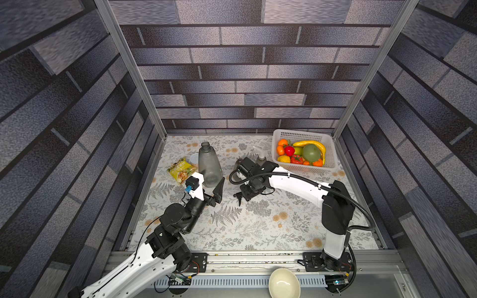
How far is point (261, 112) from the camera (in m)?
1.150
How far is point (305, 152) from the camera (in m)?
1.015
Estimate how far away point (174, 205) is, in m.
0.502
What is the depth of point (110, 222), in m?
0.770
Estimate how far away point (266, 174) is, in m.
0.597
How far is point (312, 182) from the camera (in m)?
0.516
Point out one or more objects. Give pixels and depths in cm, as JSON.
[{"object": "yellow snack packet", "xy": [180, 170], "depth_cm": 100.5}]
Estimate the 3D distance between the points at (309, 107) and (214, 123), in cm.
61.4
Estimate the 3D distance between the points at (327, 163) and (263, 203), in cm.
44.0
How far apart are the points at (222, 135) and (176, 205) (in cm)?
77.9
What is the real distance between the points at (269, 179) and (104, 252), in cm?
74.5
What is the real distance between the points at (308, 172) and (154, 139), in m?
0.984
